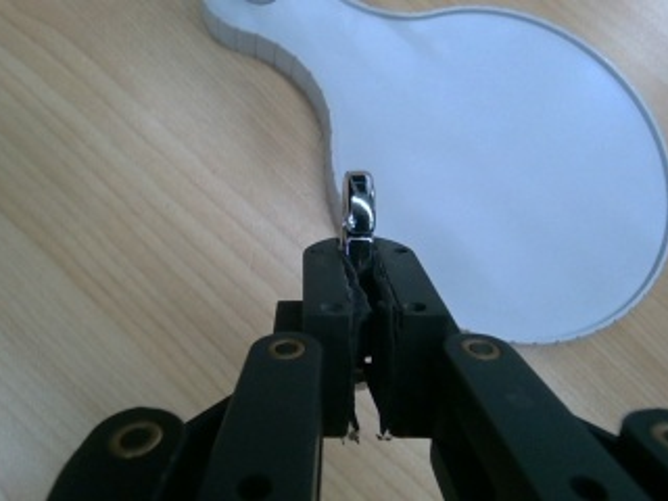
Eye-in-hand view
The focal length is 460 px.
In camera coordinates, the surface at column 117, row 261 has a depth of 186 mm.
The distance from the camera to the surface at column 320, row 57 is 212 mm.
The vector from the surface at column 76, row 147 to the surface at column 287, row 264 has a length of 107 mm.
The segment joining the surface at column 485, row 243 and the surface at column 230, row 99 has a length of 135 mm.
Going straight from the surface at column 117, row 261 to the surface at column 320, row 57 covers 130 mm.
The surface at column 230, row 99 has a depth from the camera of 213 mm.
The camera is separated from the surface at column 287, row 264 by 198 mm.
